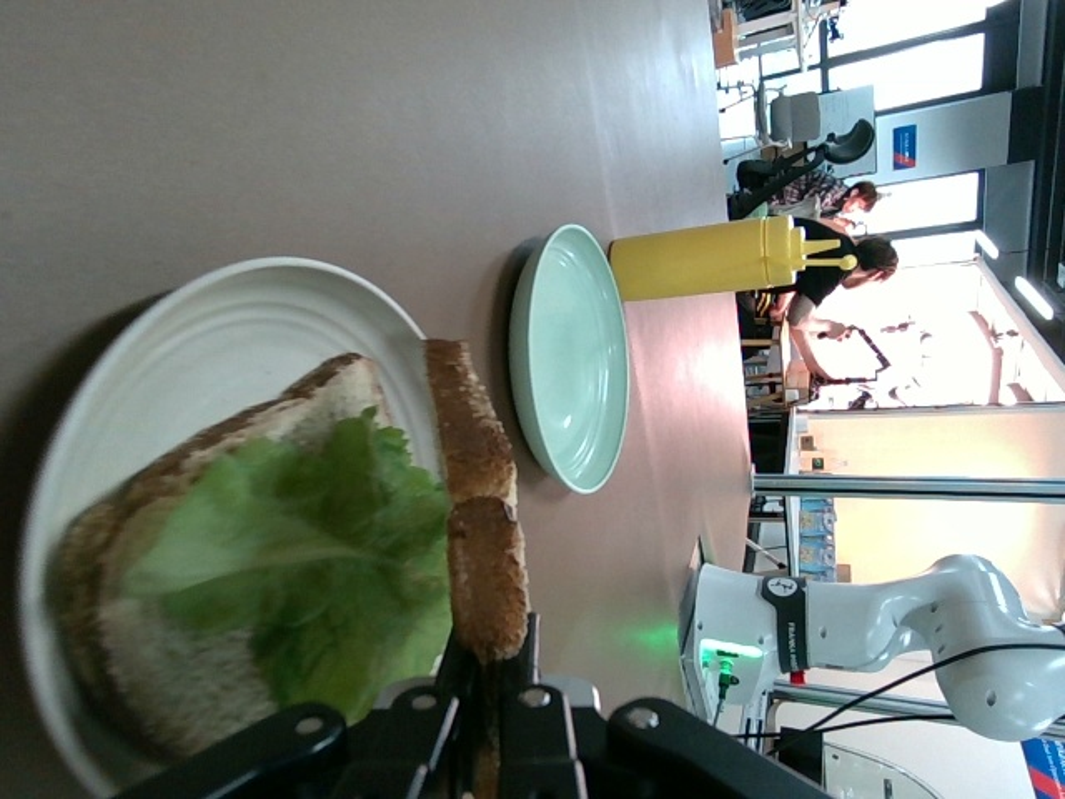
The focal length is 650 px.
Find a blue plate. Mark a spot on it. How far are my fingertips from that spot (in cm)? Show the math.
Where the fingertips would meet: pixel (497, 650), depth ≈ 16.4 cm
Blue plate: pixel (568, 317), depth ≈ 52.6 cm
Ahead = object depth - fingertip depth = 52.6 - 16.4 = 36.2 cm
Right of the fingertips ≈ 3.5 cm
Down from the fingertips ≈ -13.5 cm
Distance = sqrt(ahead^2 + right^2 + down^2) = sqrt(36.2^2 + 3.5^2 + (-13.5)^2) = 38.8 cm
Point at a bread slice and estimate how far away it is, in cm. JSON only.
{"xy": [178, 689], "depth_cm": 19.7}
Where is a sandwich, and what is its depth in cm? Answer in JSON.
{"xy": [278, 565], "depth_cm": 21.8}
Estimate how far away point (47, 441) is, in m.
0.184
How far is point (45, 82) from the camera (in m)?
0.187
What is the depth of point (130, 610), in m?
0.187
